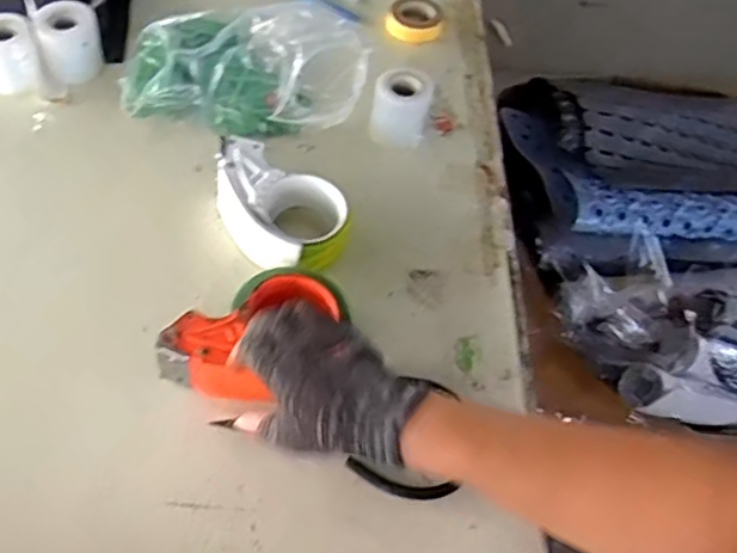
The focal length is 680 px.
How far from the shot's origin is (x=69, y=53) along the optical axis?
0.71m

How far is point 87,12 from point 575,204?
0.72 m

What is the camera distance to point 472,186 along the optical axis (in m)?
0.75

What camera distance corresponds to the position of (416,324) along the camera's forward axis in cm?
64.6

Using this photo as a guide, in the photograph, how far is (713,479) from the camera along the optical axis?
0.39m

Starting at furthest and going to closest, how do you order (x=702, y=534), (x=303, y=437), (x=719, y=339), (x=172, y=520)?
(x=719, y=339), (x=172, y=520), (x=303, y=437), (x=702, y=534)

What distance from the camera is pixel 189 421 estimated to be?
0.56 m

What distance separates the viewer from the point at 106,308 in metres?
0.60

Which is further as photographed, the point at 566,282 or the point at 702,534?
the point at 566,282

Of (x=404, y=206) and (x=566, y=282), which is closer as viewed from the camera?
(x=404, y=206)

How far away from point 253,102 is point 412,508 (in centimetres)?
44.4

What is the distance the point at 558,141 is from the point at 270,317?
0.80 metres

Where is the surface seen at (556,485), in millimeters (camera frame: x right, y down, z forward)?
(107, 122, 410)

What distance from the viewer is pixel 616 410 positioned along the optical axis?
1028 mm

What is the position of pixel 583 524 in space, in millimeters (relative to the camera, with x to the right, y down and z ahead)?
(121, 143, 406)

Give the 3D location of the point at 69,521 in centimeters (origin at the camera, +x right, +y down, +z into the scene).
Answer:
(-23.8, 19.6, 50.6)

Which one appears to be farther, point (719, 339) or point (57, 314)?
point (719, 339)

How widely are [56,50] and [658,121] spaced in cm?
92.7

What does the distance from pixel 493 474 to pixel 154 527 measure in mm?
272

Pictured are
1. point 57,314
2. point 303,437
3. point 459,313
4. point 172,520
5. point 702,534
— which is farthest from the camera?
point 459,313

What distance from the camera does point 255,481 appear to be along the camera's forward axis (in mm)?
536

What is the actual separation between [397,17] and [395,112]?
0.604 ft

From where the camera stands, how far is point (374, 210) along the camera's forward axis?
69.5 centimetres
